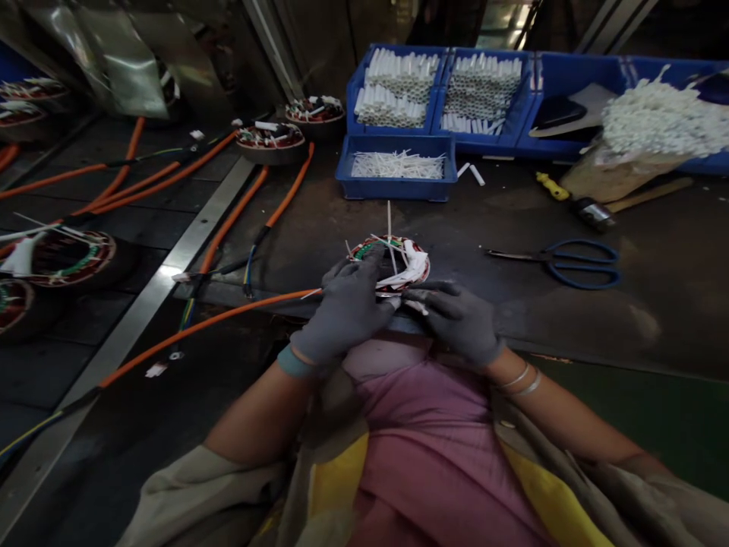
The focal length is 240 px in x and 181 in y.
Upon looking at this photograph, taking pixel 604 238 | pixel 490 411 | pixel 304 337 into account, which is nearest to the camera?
pixel 304 337

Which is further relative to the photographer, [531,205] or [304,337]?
[531,205]

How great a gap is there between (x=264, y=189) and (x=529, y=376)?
579 millimetres

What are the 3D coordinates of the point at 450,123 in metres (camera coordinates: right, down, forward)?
(0.184, -0.420, 0.477)

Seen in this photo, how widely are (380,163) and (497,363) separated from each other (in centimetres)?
46.0

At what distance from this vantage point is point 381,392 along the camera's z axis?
1.185 ft

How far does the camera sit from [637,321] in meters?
0.295

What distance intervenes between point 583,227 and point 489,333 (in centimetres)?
32.8

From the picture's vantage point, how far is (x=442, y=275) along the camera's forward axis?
35.9 centimetres

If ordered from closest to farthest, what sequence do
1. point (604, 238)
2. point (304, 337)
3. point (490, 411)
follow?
1. point (304, 337)
2. point (490, 411)
3. point (604, 238)

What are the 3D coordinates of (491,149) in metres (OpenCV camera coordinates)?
(0.235, -0.304, 0.409)

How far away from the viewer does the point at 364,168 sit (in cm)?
44.7

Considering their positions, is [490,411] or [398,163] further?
[398,163]

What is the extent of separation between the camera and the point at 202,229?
46.1 cm

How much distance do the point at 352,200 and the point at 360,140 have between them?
5.91 inches

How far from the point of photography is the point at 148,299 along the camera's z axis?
0.415 meters

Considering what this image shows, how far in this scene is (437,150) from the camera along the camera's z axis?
17.34 inches

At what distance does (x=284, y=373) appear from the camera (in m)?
0.241

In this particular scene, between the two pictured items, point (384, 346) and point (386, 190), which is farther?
point (384, 346)

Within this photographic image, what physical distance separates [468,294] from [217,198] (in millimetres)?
500

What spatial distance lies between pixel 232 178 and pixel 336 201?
0.726 ft

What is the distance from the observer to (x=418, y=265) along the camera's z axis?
1.001 ft

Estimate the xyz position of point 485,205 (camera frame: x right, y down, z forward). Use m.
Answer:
(0.218, -0.162, 0.399)
